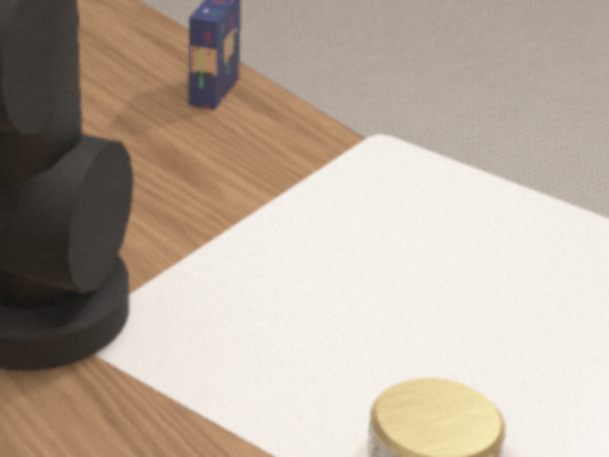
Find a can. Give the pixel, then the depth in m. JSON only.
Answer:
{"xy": [436, 438], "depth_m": 0.892}

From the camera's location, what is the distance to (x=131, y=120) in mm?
1290

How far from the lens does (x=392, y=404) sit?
91.7 cm

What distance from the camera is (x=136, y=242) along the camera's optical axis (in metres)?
1.121

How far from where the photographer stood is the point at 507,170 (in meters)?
2.634

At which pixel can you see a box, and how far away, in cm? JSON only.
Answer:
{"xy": [214, 48], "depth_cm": 127.7}

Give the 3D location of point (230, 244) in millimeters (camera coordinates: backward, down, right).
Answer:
(-1125, 13, -59)

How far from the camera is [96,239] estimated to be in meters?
0.963

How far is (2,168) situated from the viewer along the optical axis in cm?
91.8

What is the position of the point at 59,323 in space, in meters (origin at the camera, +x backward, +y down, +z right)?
(-0.968, 0.066, -0.169)

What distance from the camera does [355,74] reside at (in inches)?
115.53

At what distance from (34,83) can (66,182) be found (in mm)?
79

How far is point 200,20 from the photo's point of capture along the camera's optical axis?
4.155ft
